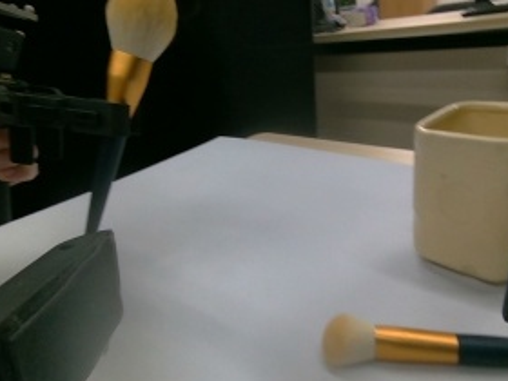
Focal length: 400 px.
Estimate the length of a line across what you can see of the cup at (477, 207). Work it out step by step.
True span ≈ 13.1 cm
Opposite edges: (465, 273), (498, 102)
Span in pixels = √((498 − 465)² + (273 − 102)²) = 174 px
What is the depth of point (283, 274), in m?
0.328
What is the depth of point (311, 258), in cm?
34.3
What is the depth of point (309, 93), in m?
1.387
